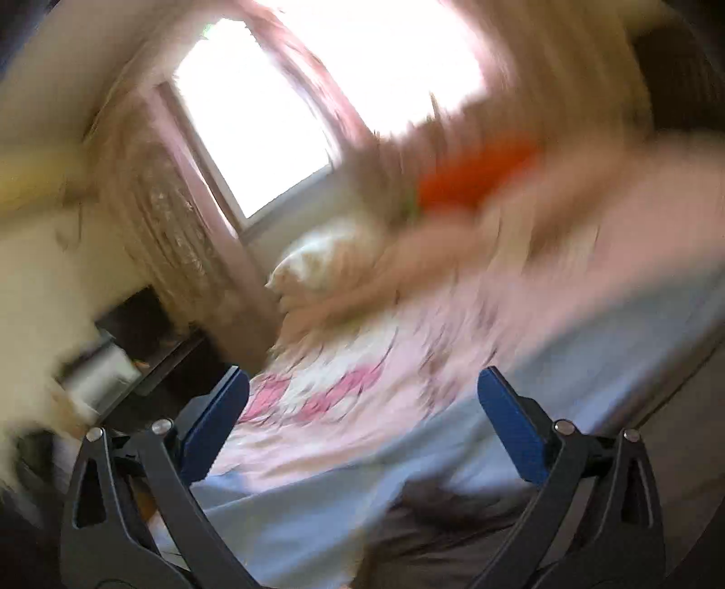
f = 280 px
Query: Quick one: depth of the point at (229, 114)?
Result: around 100.2 cm
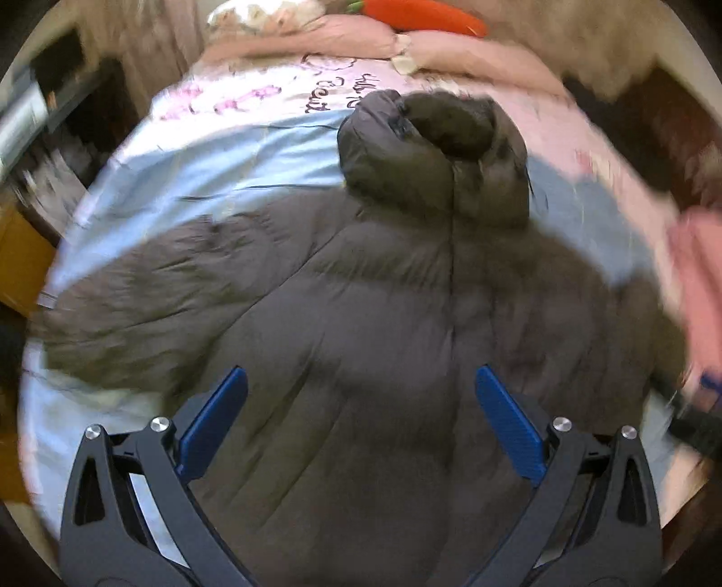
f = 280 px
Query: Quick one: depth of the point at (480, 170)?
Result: around 30.3 cm
